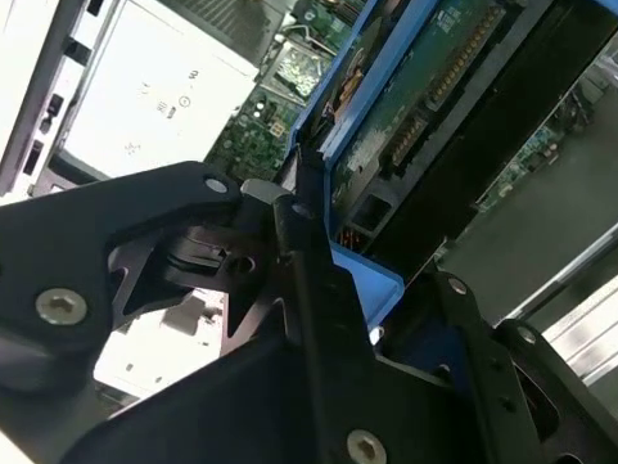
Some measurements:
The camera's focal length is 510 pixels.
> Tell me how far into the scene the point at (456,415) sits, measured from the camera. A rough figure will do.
3 inches.
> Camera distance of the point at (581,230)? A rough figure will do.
13 inches.
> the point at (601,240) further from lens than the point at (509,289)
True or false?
False.
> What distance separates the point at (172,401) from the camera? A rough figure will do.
3 inches.
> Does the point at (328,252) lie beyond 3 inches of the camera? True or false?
True.
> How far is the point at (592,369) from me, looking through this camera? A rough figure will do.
24 inches.
